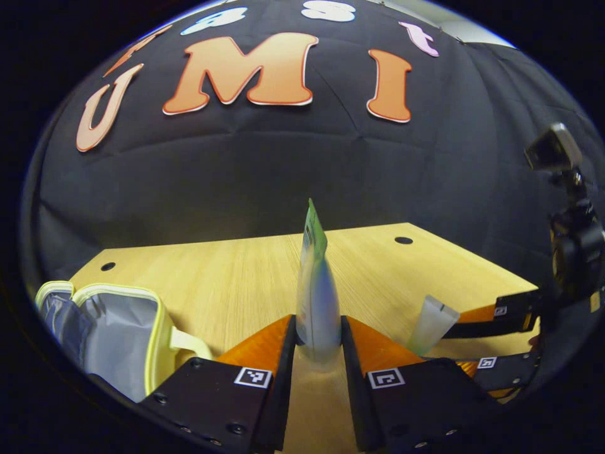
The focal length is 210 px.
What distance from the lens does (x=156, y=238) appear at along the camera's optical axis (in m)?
0.508

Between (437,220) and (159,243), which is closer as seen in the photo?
(159,243)

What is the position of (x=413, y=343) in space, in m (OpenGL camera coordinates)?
(0.105, -0.129, -0.143)

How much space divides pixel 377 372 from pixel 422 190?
27.81 inches

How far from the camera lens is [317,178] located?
53.3 centimetres

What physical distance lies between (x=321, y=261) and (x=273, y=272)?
322 millimetres

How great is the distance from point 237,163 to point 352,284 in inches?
16.23

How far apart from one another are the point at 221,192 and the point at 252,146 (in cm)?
15.5

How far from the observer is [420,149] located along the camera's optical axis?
53.9cm

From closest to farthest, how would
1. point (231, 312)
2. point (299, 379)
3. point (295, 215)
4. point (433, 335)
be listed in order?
1. point (433, 335)
2. point (299, 379)
3. point (231, 312)
4. point (295, 215)

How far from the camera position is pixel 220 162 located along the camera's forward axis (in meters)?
0.451

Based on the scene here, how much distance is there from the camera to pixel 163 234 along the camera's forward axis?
0.509m

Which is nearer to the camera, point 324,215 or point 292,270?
point 292,270

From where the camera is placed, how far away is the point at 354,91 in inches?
16.42

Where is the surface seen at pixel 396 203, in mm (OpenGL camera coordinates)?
(317, 93, -626)

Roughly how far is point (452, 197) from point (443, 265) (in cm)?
39.3

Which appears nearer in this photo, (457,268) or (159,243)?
(457,268)

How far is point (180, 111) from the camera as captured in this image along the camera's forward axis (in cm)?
35.2

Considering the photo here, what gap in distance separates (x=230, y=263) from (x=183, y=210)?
8.79 inches

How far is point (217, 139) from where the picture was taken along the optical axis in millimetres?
420

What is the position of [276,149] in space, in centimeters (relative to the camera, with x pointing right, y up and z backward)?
(-6.8, 22.0, -46.8)

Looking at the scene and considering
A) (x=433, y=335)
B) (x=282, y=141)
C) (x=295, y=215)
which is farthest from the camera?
(x=295, y=215)

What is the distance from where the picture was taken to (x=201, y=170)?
0.449 m
